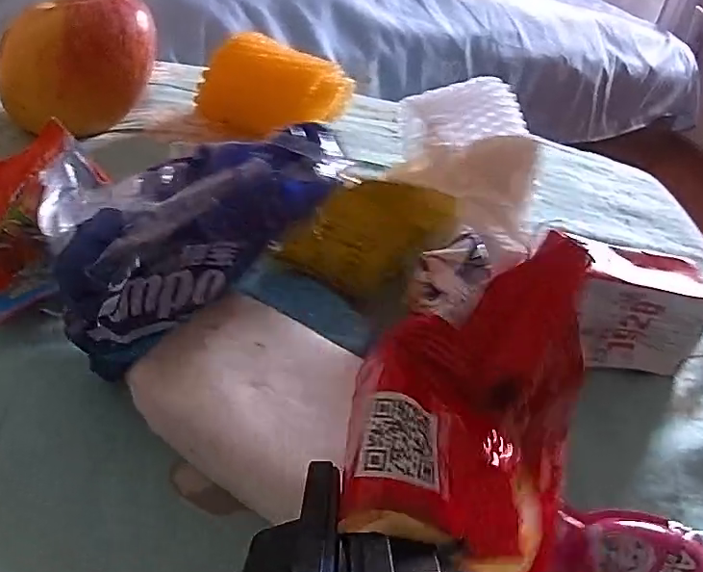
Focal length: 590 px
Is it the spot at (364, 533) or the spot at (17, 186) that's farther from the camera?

The spot at (17, 186)

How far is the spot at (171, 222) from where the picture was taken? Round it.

16cm

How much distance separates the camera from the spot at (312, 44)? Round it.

50cm

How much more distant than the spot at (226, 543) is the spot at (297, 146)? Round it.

4cm

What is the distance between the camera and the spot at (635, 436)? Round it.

21cm

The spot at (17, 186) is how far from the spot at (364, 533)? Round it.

18cm

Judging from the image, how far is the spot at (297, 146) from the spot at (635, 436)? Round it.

17cm

